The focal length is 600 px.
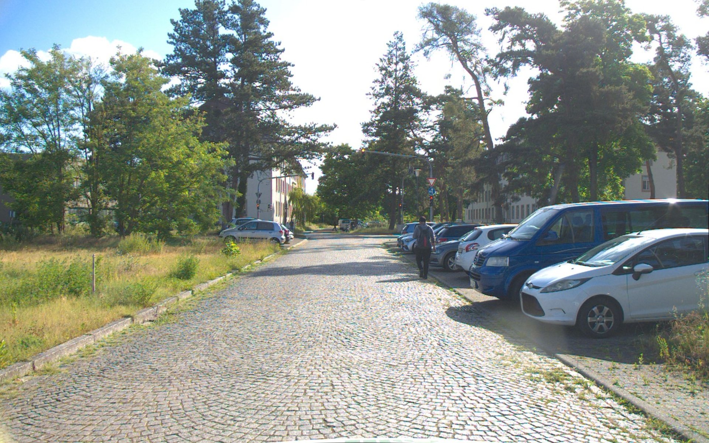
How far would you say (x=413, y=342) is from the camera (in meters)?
7.95

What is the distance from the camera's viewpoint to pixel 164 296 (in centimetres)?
1165

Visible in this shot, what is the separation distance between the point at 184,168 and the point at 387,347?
83.5 ft

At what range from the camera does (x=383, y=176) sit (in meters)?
78.5

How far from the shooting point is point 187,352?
731 cm

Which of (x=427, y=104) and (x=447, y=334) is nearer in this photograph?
(x=447, y=334)

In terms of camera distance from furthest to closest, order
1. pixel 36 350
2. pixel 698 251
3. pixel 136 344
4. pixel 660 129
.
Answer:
pixel 660 129
pixel 698 251
pixel 136 344
pixel 36 350

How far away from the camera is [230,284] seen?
50.9ft

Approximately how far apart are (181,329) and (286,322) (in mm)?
1558

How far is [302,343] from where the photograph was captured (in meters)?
7.80

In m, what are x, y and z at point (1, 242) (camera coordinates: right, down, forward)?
(-16.97, 1.11, 28.21)

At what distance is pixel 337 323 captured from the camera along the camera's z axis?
911cm

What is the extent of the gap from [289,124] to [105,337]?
51429mm

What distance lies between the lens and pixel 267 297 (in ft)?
40.6

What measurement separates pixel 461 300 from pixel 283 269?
27.5 ft

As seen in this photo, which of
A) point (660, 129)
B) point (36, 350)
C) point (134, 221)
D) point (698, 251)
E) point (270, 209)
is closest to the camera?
point (36, 350)

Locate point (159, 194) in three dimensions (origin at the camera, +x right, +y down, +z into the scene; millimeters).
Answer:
(-10355, -1137, 30760)

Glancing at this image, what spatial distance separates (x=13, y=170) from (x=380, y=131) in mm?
50748

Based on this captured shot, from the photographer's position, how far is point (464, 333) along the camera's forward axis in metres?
8.65

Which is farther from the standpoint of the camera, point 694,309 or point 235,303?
point 235,303

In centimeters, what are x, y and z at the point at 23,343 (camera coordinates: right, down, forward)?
(-405, 144, 716)

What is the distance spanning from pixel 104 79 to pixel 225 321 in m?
26.5

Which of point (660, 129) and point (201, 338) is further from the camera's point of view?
point (660, 129)
